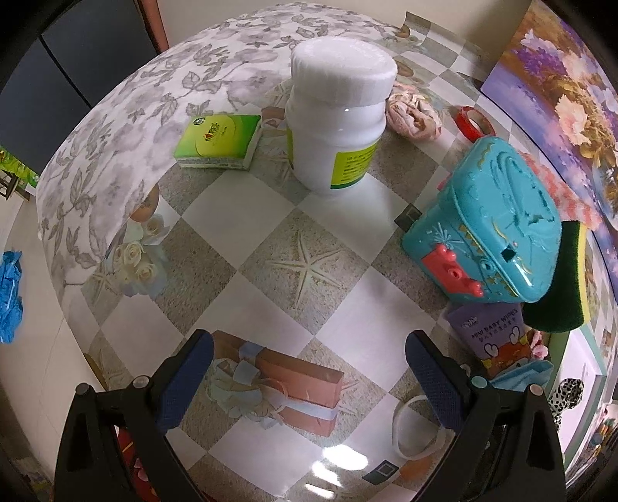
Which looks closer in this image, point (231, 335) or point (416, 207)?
point (231, 335)

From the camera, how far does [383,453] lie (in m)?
0.129

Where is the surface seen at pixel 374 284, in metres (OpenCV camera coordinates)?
(0.045, 0.013, 0.157)

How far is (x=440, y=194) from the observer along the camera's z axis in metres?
0.105

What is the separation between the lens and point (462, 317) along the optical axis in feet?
0.478

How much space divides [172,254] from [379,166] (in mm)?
178

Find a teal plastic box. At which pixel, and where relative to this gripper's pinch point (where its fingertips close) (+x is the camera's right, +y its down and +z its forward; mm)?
[486, 228], offset (76, -50, -51)

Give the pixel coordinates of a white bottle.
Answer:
[340,119]

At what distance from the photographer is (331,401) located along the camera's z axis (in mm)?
139

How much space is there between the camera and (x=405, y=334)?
150 mm

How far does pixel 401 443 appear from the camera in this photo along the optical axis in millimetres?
131

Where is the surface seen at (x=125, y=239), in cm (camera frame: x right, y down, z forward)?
(-15.8, -2.3, 16.0)

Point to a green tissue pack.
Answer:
(216, 142)

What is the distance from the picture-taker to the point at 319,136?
111mm

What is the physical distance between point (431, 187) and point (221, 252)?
17.7 cm

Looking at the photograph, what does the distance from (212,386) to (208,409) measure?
19 millimetres

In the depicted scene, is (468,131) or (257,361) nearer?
(257,361)

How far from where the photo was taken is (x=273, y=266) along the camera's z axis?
0.157 m

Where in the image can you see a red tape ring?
(473, 121)

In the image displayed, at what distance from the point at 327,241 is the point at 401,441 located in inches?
6.38

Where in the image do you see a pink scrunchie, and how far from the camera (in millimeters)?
(413, 115), 154 millimeters

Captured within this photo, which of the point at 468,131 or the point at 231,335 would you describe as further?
the point at 468,131
